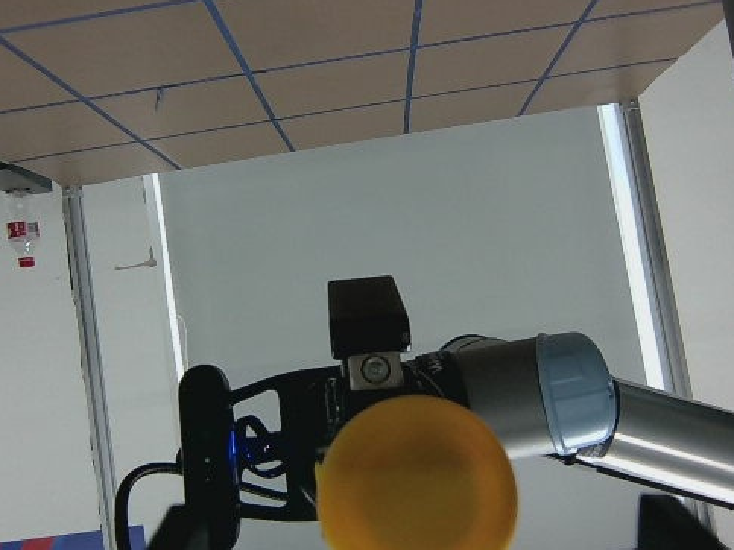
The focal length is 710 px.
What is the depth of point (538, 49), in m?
1.100
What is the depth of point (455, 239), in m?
2.604
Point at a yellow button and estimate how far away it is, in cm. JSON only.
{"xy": [415, 480], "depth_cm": 14.0}
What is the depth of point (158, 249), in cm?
263.6
